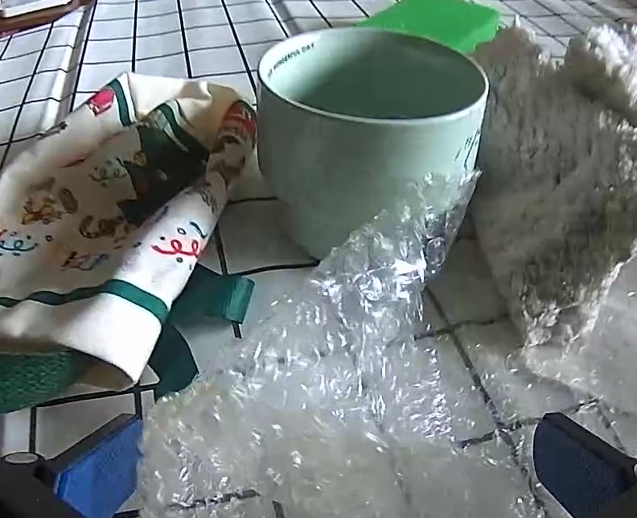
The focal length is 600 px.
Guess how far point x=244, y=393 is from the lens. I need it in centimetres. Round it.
About 19 cm.
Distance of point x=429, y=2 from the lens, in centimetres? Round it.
It's about 40 cm away.
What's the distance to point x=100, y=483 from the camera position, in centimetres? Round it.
That's 10 cm.
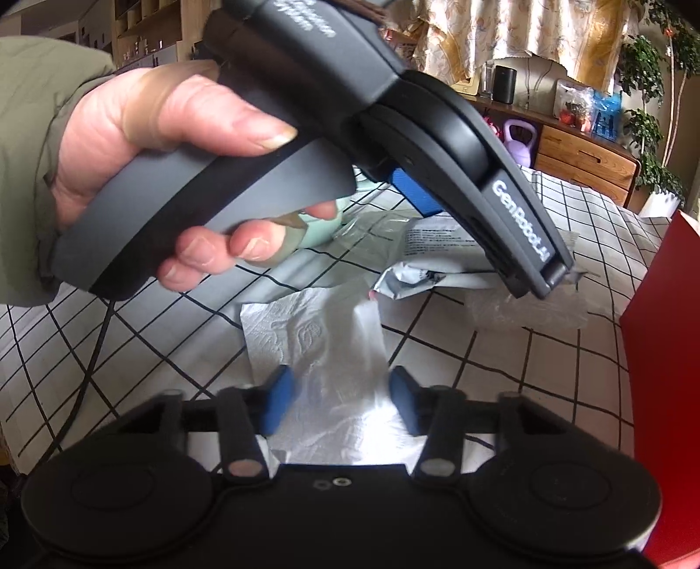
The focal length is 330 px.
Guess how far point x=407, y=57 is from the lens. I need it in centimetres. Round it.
About 143 cm.
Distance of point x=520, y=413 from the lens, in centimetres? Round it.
It's about 8 cm away.
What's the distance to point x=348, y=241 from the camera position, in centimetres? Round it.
That's 27 cm.
